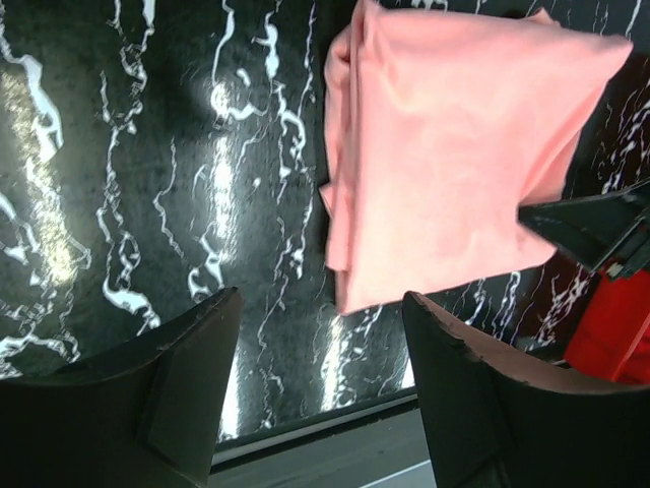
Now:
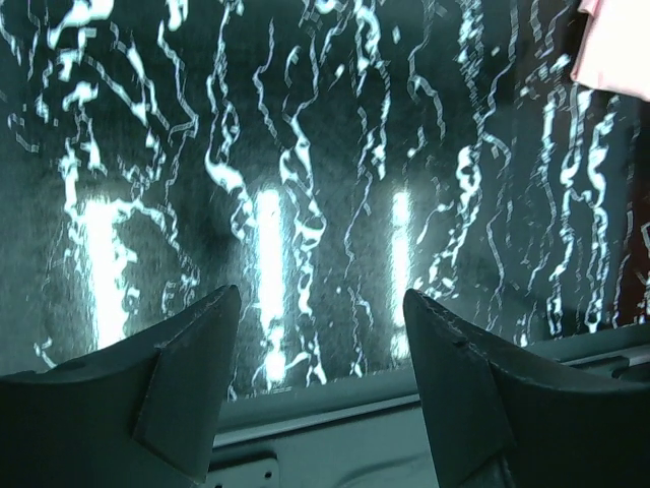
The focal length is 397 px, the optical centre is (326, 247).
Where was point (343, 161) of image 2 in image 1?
[258, 268]
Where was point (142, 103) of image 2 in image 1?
[19, 245]
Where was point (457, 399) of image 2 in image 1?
on the gripper
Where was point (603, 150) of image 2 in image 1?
hidden
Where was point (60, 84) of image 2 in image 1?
out of view
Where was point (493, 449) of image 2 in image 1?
on the gripper
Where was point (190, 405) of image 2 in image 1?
on the gripper
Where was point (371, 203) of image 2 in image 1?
[286, 300]
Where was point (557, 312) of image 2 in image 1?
hidden
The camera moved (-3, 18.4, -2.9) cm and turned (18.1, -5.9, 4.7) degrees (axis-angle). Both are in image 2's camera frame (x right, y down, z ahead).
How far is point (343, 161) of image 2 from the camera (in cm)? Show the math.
In image 1: (258, 268)
Lens distortion: small
Corrected for the turn = (258, 268) rotated by (-18.1, 5.9, -4.7) degrees = (304, 404)
Parallax in y = 404 - 161 = 243 px
Pixels from centre = 404 - 247 = 157 px
Depth = (focal length * move down - pixels from centre * move ahead) / parallax = (397 * 18.4 - 157 * (-2.9)) / 243 = (7304.8 - (-455.3)) / 243 = 7760.1 / 243 = 31.9 cm
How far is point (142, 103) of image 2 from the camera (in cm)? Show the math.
In image 1: (19, 245)
Lens distortion: small
Corrected for the turn = (19, 245) rotated by (-18.1, 5.9, -4.7) degrees = (71, 394)
Parallax in y = 394 - 103 = 291 px
Pixels from centre = 394 - 247 = 147 px
Depth = (focal length * move down - pixels from centre * move ahead) / parallax = (397 * 18.4 - 147 * (-2.9)) / 291 = (7304.8 - (-426.3)) / 291 = 7731.1 / 291 = 26.6 cm
